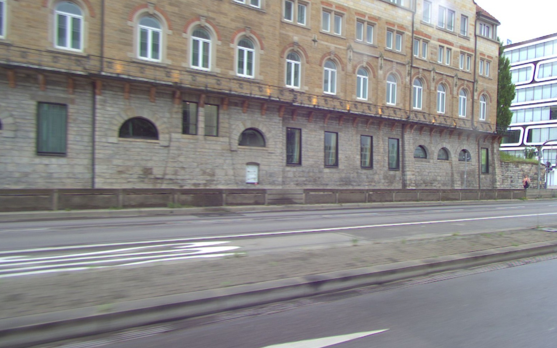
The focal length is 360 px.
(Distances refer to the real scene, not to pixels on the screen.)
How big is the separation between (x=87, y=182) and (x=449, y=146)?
2659 centimetres

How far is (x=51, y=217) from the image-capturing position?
1343 cm

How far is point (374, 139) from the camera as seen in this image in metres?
25.7

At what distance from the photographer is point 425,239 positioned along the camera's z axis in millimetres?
7403

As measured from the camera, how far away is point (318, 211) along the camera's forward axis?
15506 mm

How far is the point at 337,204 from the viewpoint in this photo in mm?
18906

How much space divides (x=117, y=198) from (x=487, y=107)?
105 ft

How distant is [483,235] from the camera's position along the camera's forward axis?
7.97 m

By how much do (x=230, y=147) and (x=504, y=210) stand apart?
582 inches

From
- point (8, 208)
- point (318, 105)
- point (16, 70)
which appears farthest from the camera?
point (318, 105)

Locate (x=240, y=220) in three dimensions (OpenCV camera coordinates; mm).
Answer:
(-1283, 1531, 12398)

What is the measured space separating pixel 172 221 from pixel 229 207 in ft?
14.7

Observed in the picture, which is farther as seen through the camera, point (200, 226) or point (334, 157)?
point (334, 157)

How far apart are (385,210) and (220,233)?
9374 mm

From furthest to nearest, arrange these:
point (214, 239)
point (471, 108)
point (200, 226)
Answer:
point (471, 108) → point (200, 226) → point (214, 239)

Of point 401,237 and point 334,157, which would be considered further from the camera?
point 334,157

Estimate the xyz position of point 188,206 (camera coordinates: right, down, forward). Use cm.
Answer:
(-385, 135, 1564)

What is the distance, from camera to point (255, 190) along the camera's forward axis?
57.1 ft

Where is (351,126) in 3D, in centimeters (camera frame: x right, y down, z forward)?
(522, -325, 2489)

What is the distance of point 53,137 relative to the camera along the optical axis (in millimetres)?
17328

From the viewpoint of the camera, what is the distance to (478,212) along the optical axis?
50.9 feet

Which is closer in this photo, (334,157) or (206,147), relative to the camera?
(206,147)

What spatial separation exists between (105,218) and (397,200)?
51.4ft
